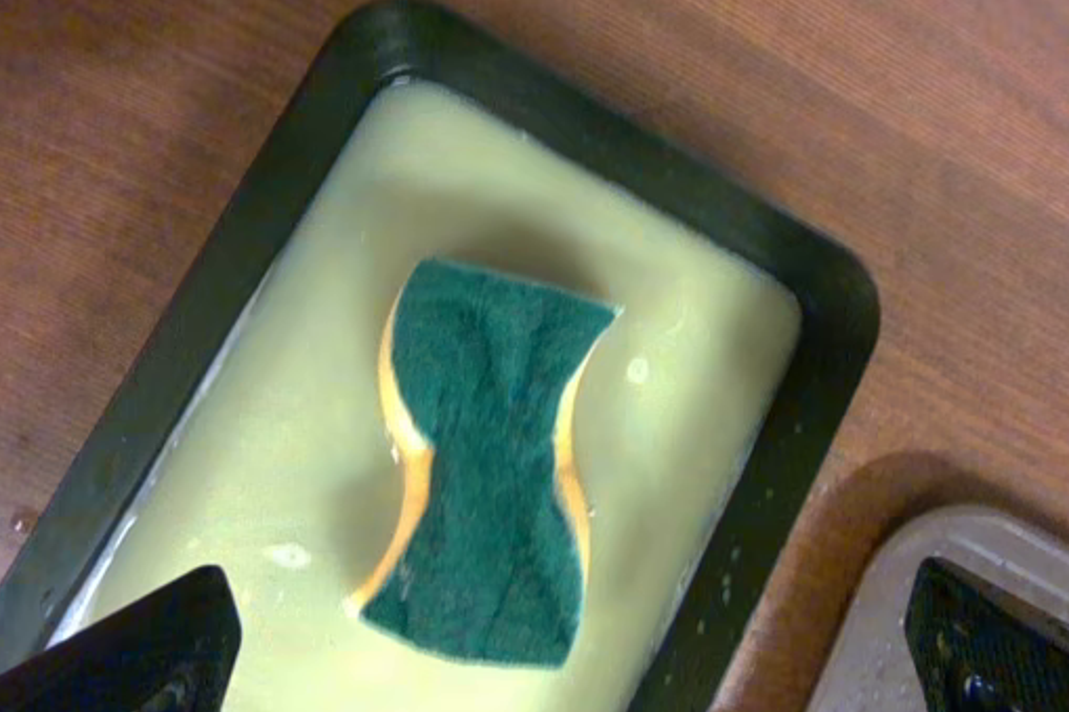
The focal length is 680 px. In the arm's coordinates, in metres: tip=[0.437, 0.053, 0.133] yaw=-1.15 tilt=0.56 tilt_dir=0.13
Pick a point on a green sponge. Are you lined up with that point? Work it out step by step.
Green sponge: at (475, 587)
Spot straight below the gripper: (507, 497)
Offset right in the image ≈ -0.009 m
Offset up in the image ≈ -0.027 m
Image right, in the arm's axes = (cos(yaw), sin(yaw)) = (cos(-1.15), sin(-1.15)) = (0.408, -0.913)
Image up, in the arm's axes = (-sin(yaw), cos(yaw)) = (0.913, 0.408)
Move = offset right × image right + offset up × image up = -0.009 × (0.408, -0.913) + (-0.027) × (0.913, 0.408) = (-0.028, -0.003) m
Target = tip + move = (0.437, 0.053) + (-0.028, -0.003) = (0.409, 0.050) m
Distance to move = √((-0.028)² + (-0.003)²) = 0.028 m
Lined up (within 0.02 m)? 0.028 ≥ 0.02, so no
